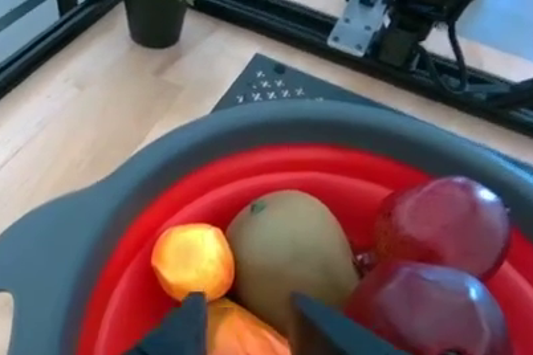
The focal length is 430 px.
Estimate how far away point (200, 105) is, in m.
0.484
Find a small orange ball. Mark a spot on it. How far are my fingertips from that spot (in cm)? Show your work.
Where the fingertips would meet: at (246, 307), depth: about 11.0 cm
Small orange ball: at (192, 260), depth: about 14.0 cm
Forward = object depth - fingertip depth = 14.0 - 11.0 = 3.0 cm
Right of the fingertips: about -1.5 cm
Down from the fingertips: about -1.0 cm
Distance = sqrt(forward^2 + right^2 + down^2) = sqrt(3.0^2 + (-1.5)^2 + (-1.0)^2) = 3.5 cm
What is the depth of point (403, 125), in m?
0.171
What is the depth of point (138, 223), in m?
0.145
